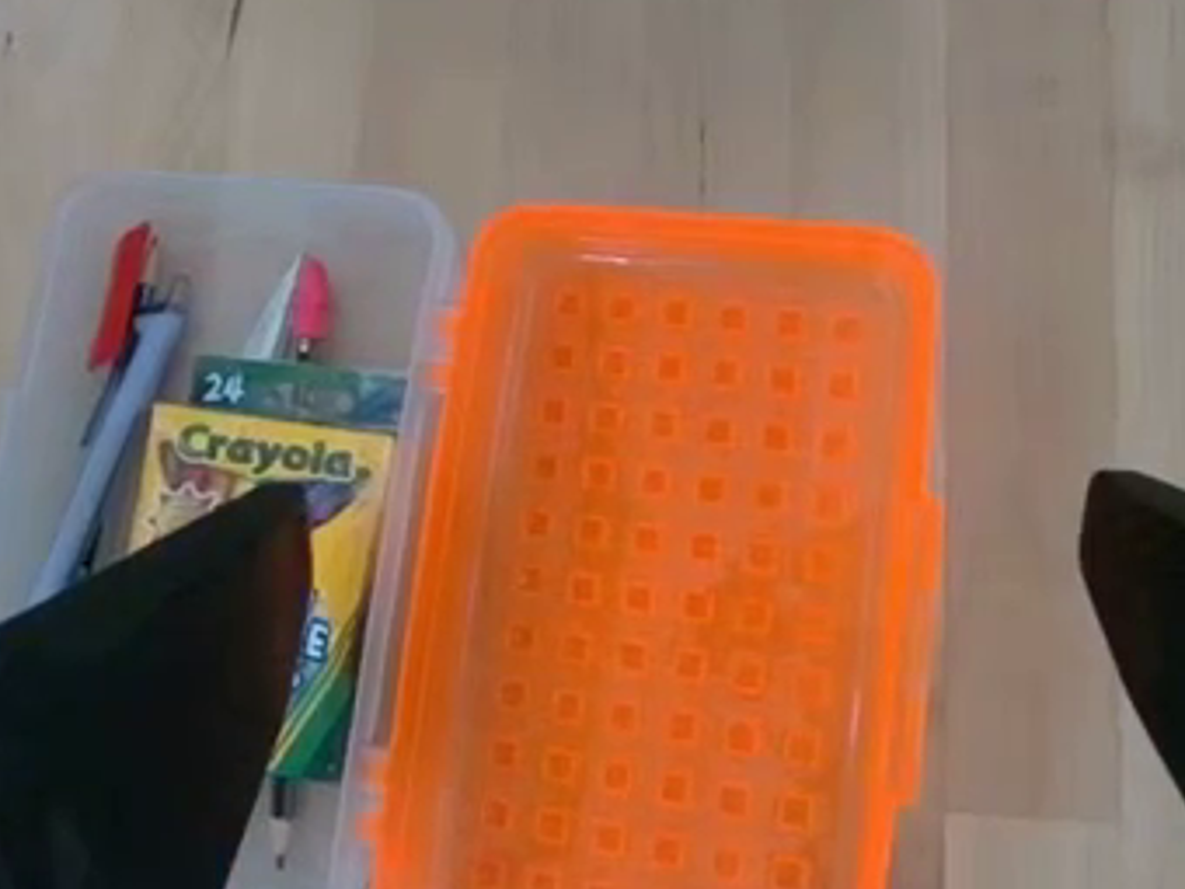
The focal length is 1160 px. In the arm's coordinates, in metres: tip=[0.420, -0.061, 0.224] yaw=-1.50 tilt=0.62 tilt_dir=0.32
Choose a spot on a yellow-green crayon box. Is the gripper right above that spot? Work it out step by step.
Yellow-green crayon box: at (339, 500)
Where the gripper would land: (776, 607)
Gap right in the image ≈ -0.119 m
Gap up in the image ≈ 0.029 m
Image right, in the arm's axes = (cos(yaw), sin(yaw)) = (cos(-1.50), sin(-1.50)) = (0.071, -0.997)
Image up, in the arm's axes = (-sin(yaw), cos(yaw)) = (0.997, 0.071)
Move = gap right × image right + gap up × image up = -0.119 × (0.071, -0.997) + 0.029 × (0.997, 0.071) = (0.020, 0.121) m
Goal = tip + move = (0.420, -0.061) + (0.020, 0.121) = (0.440, 0.060) m
Distance to move = √(0.020² + 0.121²) = 0.123 m
Lined up (within 0.02 m)? 0.123 ≥ 0.02, so no
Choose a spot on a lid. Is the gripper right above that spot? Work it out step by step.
Lid: at (677, 587)
Where the gripper would land: (776, 607)
Gap right in the image ≈ -0.028 m
Gap up in the image ≈ 0.006 m
Image right, in the arm's axes = (cos(yaw), sin(yaw)) = (cos(-1.50), sin(-1.50)) = (0.071, -0.997)
Image up, in the arm's axes = (-sin(yaw), cos(yaw)) = (0.997, 0.071)
Move = gap right × image right + gap up × image up = -0.028 × (0.071, -0.997) + 0.006 × (0.997, 0.071) = (0.004, 0.028) m
Goal = tip + move = (0.420, -0.061) + (0.004, 0.028) = (0.424, -0.033) m
Distance to move = √(0.004² + 0.028²) = 0.028 m
Lined up (within 0.02 m)? 0.028 ≥ 0.02, so no
